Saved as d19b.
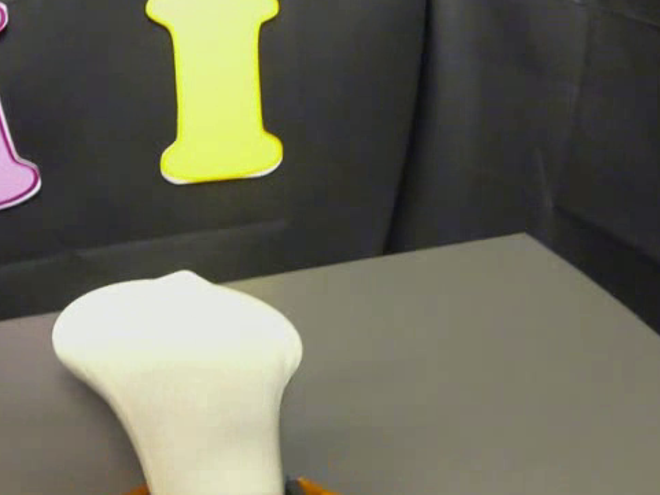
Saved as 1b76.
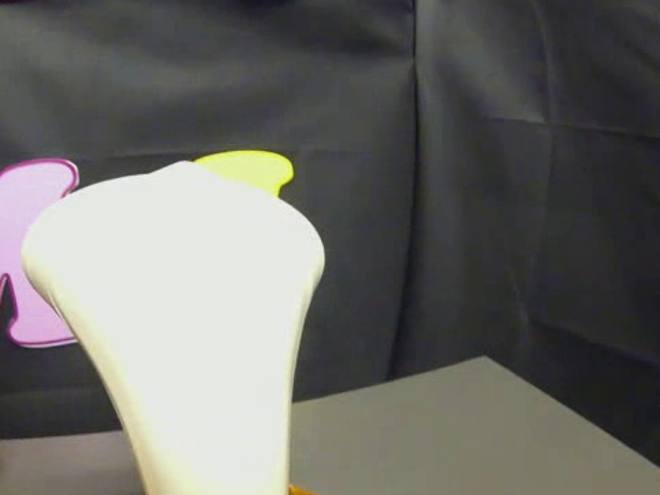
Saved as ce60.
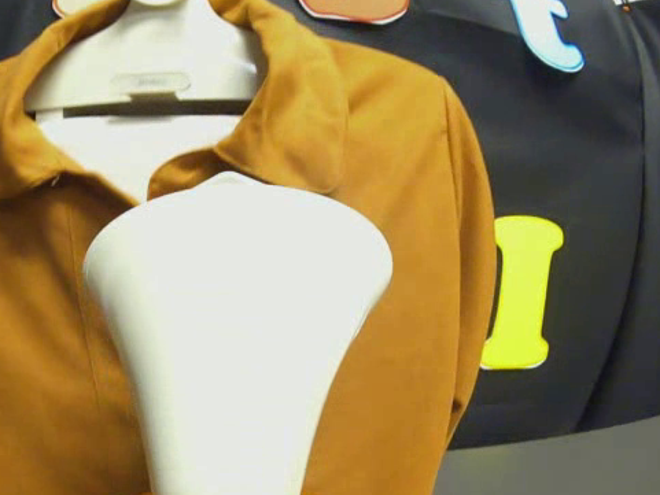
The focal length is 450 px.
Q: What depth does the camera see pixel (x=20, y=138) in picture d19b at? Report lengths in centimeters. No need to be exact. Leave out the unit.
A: 44
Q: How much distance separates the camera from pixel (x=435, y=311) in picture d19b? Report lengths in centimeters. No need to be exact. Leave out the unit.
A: 25
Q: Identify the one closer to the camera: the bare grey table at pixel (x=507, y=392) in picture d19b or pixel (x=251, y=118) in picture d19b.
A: bare grey table at pixel (x=507, y=392) in picture d19b
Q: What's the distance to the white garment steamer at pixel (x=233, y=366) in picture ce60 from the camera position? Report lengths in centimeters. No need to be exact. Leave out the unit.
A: 11
